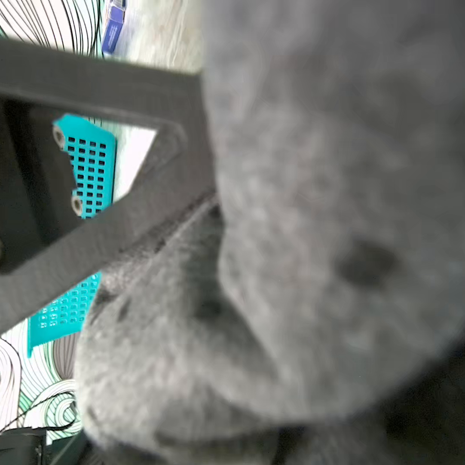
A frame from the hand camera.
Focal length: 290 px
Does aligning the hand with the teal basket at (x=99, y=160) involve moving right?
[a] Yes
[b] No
b
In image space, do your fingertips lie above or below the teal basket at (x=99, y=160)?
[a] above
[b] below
b
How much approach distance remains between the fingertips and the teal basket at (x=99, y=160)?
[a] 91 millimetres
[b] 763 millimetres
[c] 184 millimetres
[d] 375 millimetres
d
